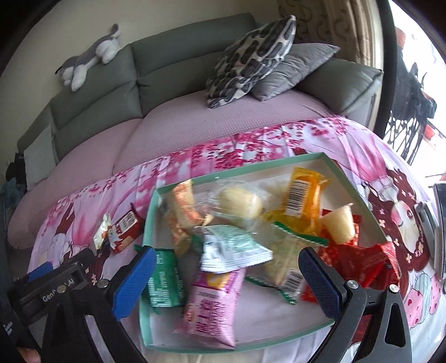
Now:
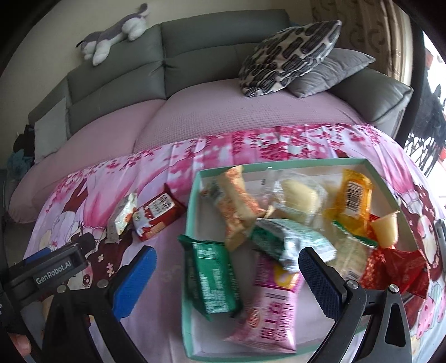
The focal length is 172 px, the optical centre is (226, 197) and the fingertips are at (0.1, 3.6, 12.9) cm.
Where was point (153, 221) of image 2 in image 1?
[122, 236]
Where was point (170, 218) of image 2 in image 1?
[135, 232]
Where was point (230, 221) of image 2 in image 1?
[174, 230]
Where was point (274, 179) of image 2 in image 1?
[215, 188]
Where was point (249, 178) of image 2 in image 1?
[199, 190]
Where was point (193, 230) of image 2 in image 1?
[150, 240]
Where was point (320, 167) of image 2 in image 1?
[271, 169]
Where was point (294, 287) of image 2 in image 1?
[225, 287]
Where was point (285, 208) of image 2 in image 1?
[222, 215]
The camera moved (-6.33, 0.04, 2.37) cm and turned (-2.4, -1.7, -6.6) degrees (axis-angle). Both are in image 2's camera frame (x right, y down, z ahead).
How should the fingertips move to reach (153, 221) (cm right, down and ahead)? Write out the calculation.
Match in image 1: (122, 236)
Lens distortion: too large to triangulate
Estimated depth ≈ 20.6 cm
Right of the camera ≈ -9.3 cm
Down from the camera ≈ 3.2 cm
From the fingertips = (right, down, depth) - fingertips = (-9.3, 3.2, 20.6) - (0.1, 3.6, 12.9) = (-9.4, -0.4, 7.7) cm
Would closing now pinch that exact spot? no
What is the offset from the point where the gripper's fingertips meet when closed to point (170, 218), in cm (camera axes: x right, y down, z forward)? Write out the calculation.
Match in image 1: (135, 232)
Lens distortion: too large to triangulate
Estimated depth ≈ 21.9 cm
Right of the camera ≈ -7.4 cm
Down from the camera ≈ 2.9 cm
From the fingertips = (right, down, depth) - fingertips = (-7.4, 2.9, 21.9) - (0.1, 3.6, 12.9) = (-7.5, -0.7, 9.0) cm
Would closing now pinch that exact spot? no
